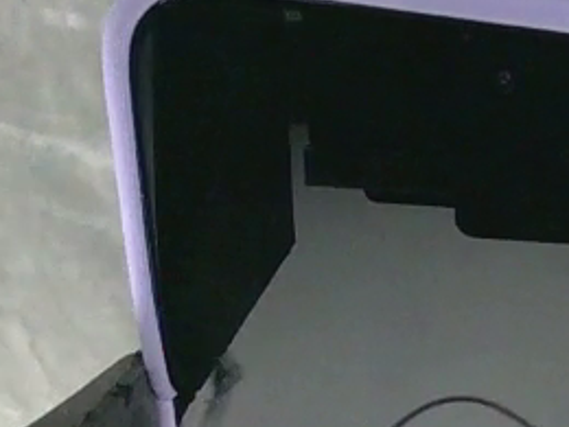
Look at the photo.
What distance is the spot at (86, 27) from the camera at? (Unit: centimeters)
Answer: 12.4
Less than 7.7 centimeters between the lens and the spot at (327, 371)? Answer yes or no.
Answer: no
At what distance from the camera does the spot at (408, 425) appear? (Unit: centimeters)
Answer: 14.0
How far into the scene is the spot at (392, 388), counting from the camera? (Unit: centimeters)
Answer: 13.6
